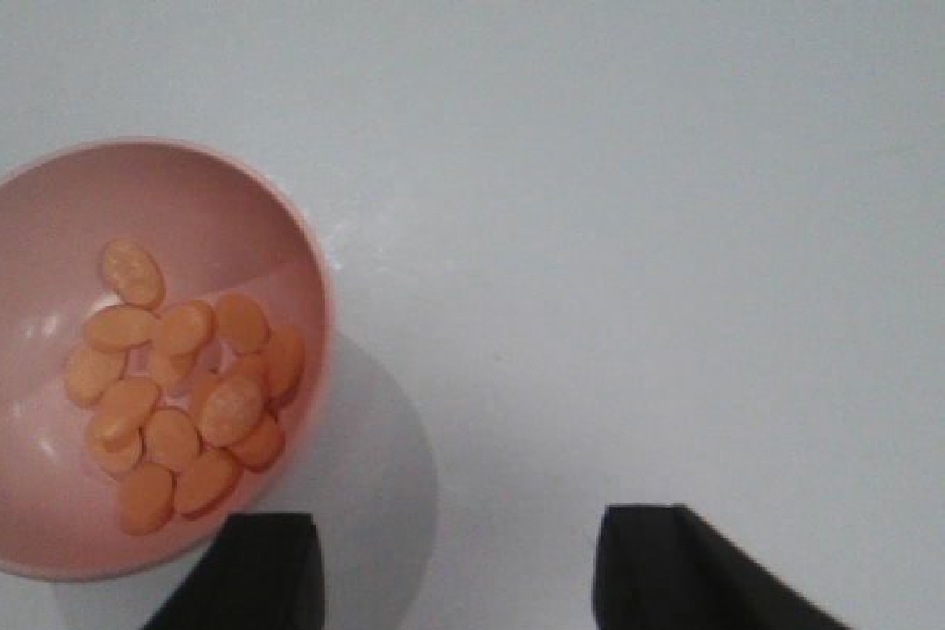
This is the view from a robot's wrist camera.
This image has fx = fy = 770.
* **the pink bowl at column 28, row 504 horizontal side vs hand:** left
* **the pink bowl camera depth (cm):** 24.4
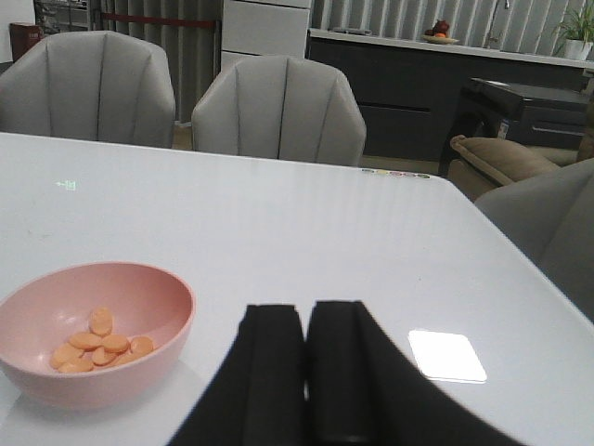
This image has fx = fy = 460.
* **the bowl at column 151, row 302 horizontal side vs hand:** left
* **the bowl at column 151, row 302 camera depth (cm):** 39.4
